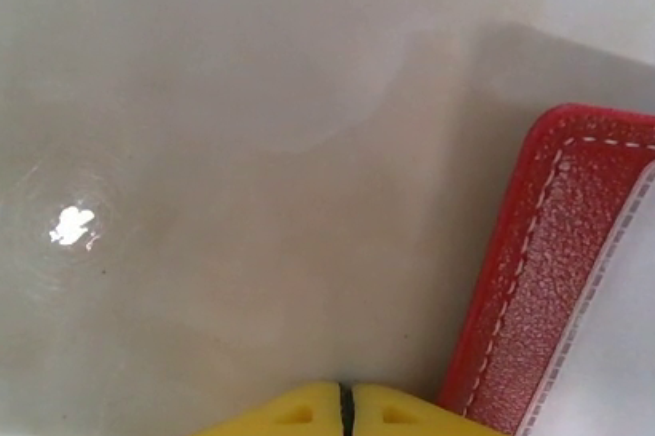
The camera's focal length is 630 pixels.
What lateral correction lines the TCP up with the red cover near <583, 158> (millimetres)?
27 right
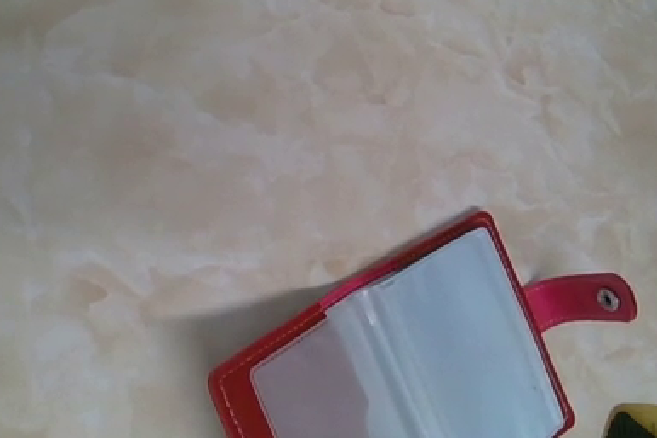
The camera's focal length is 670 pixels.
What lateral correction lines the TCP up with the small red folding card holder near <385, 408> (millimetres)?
44 right
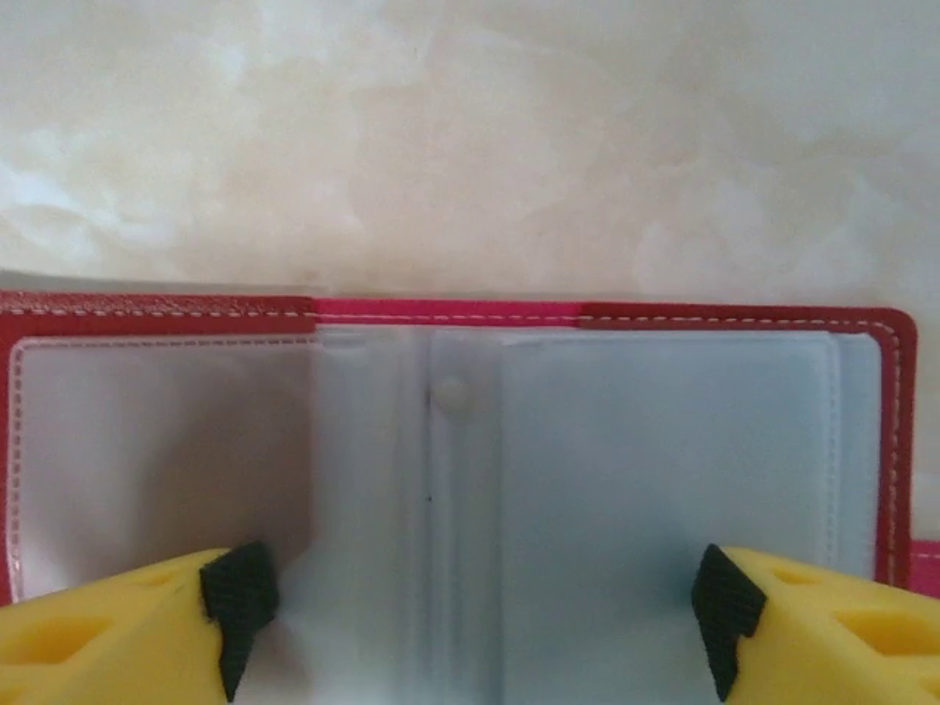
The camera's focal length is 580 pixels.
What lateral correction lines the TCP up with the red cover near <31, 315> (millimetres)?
71 left
